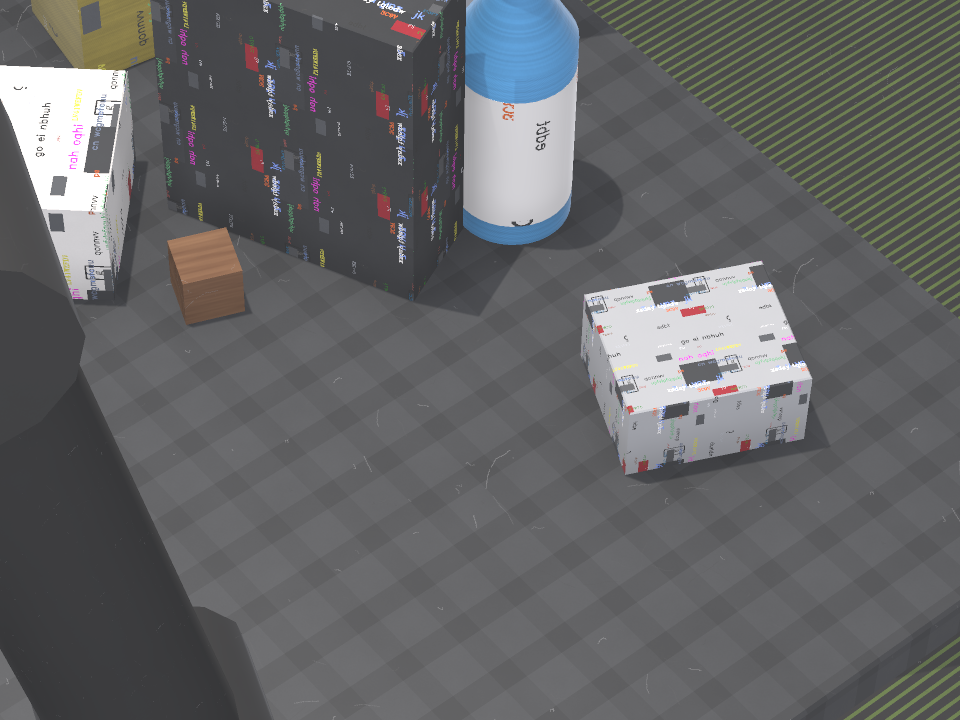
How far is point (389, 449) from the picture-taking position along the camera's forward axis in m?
1.739

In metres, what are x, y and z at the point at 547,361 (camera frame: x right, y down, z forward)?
(0.036, 0.001, 1.780)

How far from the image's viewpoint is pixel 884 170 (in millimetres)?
2916

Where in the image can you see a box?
(694, 367)

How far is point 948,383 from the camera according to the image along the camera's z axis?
5.819ft

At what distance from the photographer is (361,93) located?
1.700 metres

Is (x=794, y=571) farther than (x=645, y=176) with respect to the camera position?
No

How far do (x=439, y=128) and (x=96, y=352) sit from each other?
22.3cm

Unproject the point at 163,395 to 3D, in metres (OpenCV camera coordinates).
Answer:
(-0.169, 0.019, 1.761)

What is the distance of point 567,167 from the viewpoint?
1.813m

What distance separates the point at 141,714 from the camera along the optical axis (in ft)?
4.425

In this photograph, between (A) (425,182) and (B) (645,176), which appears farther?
(B) (645,176)

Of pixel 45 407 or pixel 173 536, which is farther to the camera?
pixel 173 536

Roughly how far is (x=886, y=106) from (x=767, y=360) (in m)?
1.291

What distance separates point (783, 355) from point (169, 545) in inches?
13.12

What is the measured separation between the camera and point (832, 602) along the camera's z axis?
1679 mm

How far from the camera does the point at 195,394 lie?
1762 millimetres

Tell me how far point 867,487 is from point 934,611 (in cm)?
8.4
